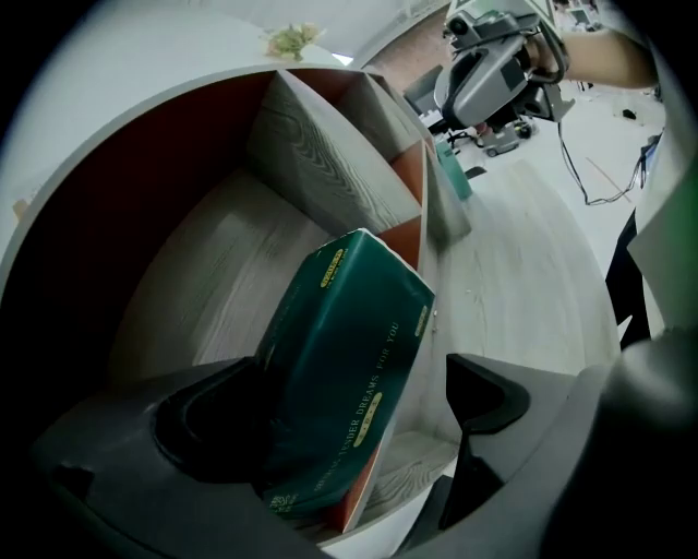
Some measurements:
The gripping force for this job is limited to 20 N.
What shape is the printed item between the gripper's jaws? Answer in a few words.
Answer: A rectangular box
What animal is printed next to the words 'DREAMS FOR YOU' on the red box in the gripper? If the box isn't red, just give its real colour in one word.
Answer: Green
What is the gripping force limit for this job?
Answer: The gripping force limit is 20 N.
Could you figure out which of the spot at (338, 372) and pixel (346, 230) is farther away?
Answer: pixel (346, 230)
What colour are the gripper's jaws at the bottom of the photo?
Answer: The gripper's jaws are dark grey and black.
Depth estimate for the spot at (217, 273), please. Use inches. Just the number.
Answer: 5.8
